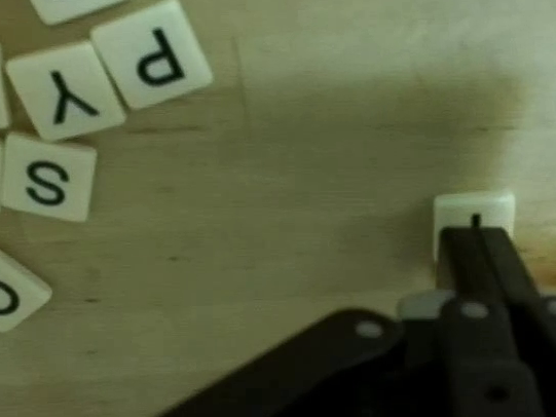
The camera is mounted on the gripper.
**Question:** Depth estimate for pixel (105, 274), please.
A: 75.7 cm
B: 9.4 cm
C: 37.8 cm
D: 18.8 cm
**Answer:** D

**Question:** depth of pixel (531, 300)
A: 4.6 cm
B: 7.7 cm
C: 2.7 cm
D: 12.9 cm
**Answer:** D

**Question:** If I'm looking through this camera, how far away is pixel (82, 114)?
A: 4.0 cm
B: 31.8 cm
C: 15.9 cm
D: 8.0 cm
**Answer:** C

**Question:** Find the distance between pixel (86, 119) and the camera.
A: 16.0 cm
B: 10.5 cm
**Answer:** A

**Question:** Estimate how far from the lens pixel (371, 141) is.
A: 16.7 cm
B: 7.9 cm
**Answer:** A

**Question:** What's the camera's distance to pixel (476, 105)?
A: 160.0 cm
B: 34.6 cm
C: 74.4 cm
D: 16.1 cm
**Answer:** D

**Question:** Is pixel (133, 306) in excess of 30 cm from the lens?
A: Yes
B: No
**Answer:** B

